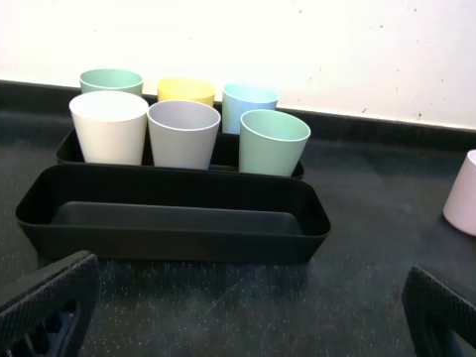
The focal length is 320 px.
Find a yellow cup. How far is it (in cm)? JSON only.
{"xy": [196, 85], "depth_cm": 42.0}
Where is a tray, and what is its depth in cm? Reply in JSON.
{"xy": [126, 212], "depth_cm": 32.1}
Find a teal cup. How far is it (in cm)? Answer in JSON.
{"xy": [289, 132], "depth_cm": 36.4}
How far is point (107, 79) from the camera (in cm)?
40.7
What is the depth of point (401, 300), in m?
0.278
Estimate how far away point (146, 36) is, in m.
0.422
